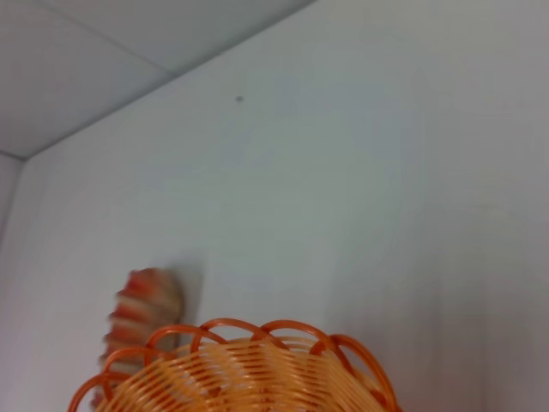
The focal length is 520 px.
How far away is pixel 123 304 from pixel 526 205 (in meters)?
0.283

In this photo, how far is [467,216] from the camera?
0.257 meters

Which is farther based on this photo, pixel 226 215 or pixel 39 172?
pixel 39 172

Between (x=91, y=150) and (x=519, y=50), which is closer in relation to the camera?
(x=519, y=50)

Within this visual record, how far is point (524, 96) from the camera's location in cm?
25.4

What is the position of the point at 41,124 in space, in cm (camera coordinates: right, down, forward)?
(-30.4, -10.6, 66.9)

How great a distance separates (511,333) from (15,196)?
29.69 inches

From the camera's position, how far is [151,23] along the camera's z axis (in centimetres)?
45.6

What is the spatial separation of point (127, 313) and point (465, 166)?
257mm

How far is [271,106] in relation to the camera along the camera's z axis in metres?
0.401

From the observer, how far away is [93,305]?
510 mm

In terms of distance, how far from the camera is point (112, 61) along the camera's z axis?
51.8 cm

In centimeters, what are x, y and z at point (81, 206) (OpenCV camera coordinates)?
(-22.9, -0.1, 60.5)

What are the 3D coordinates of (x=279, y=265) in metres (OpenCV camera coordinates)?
(-0.001, 0.039, 0.343)

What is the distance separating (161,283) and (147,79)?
25.1cm

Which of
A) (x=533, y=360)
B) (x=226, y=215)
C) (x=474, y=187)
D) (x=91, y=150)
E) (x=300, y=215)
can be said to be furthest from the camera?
(x=91, y=150)

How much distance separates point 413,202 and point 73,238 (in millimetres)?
439

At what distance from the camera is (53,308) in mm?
574

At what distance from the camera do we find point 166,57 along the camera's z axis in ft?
1.659

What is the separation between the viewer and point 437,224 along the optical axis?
268mm

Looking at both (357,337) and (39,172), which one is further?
(39,172)

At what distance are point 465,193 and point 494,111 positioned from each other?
4.4 cm

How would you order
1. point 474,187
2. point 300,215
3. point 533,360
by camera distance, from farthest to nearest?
point 300,215 → point 474,187 → point 533,360
